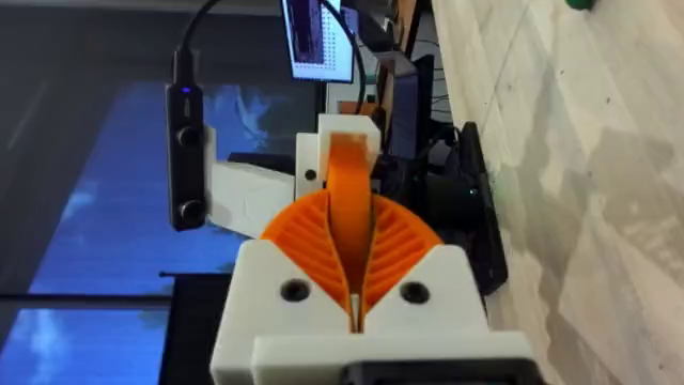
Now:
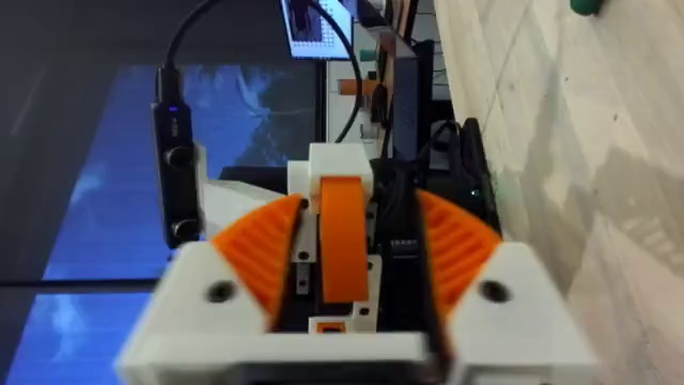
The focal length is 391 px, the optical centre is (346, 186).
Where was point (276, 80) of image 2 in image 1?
[275, 103]
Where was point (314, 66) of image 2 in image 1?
[314, 91]
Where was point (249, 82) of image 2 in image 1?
[248, 105]
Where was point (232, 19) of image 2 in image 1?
[236, 41]
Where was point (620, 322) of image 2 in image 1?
[616, 295]
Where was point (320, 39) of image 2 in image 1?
[321, 61]
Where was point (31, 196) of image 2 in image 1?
[24, 207]
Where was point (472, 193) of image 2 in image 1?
[471, 192]
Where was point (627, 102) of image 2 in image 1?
[619, 84]
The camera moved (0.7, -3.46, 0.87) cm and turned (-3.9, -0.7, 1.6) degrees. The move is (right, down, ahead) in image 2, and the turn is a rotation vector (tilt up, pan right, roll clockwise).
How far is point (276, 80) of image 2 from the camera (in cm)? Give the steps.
In image 1: (275, 103)
Lens distortion: small
Corrected for the turn = (275, 103) rotated by (3.9, 0.7, -1.6) degrees = (276, 77)
Disparity in y = 77 - 80 = -3 px, too small to triangulate
Depth ≈ 253.4 cm
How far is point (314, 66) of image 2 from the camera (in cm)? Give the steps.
In image 1: (314, 91)
Lens distortion: small
Corrected for the turn = (314, 91) rotated by (3.9, 0.7, -1.6) degrees = (315, 63)
Disparity in y = 63 - 66 = -3 px, too small to triangulate
Depth ≈ 254.2 cm
